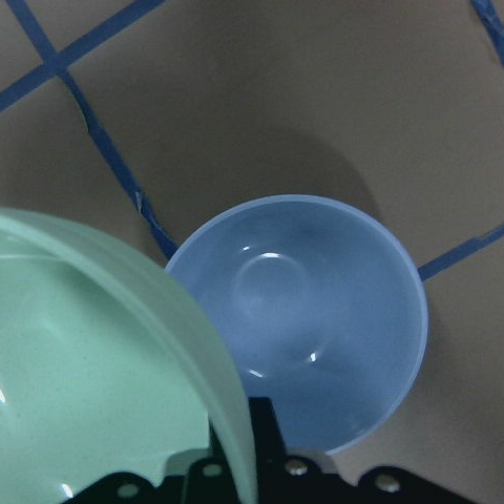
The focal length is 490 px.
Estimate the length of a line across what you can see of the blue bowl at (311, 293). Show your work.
Actual size ≈ 14.1 cm
Edges: (248, 202), (388, 416)
Size in the image = √((388 − 248)² + (416 − 202)²) = 256 px
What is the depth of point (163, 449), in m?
0.19
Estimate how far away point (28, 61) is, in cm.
29.9
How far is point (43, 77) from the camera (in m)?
0.30
